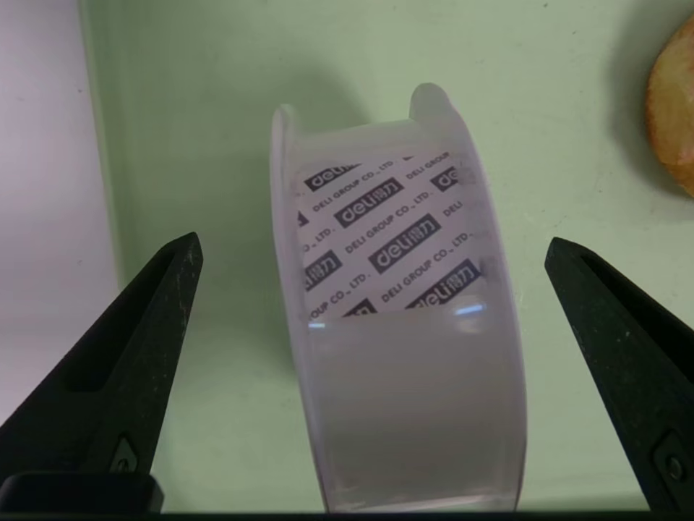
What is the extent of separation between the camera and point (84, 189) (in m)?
0.17

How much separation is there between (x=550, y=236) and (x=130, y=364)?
0.15m

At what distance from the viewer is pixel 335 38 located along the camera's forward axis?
16.3 centimetres

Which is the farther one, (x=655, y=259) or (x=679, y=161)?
(x=655, y=259)

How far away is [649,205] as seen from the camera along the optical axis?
0.578ft

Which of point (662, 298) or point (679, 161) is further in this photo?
point (662, 298)

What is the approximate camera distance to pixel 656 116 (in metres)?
0.16

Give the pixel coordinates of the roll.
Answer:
(395, 304)

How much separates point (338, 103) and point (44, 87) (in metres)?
0.10

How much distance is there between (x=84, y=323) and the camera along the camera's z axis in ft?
0.58

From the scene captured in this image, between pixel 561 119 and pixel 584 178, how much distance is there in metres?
0.02

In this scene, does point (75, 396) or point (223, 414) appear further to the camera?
point (223, 414)

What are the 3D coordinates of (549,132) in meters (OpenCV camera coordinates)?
(0.074, -0.047, 0.171)

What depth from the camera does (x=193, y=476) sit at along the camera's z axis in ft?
0.61

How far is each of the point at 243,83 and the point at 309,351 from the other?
4.66 inches

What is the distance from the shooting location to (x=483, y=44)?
16.6 cm

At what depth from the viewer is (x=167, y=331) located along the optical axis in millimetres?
97

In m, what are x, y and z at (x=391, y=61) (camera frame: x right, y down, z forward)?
(0.016, -0.070, 0.165)
